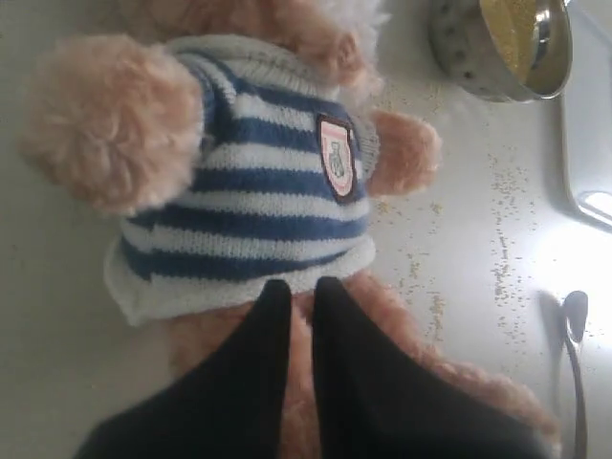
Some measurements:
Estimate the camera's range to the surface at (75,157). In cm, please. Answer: 10.8 cm
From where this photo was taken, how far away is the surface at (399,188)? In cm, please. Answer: 26.2 cm
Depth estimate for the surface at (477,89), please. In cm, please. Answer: 36.8 cm
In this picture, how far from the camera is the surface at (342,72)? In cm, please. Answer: 17.4 cm
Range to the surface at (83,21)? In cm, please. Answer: 22.5 cm
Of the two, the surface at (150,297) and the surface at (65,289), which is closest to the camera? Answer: the surface at (150,297)
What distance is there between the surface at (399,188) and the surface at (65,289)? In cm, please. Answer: 17.2 cm
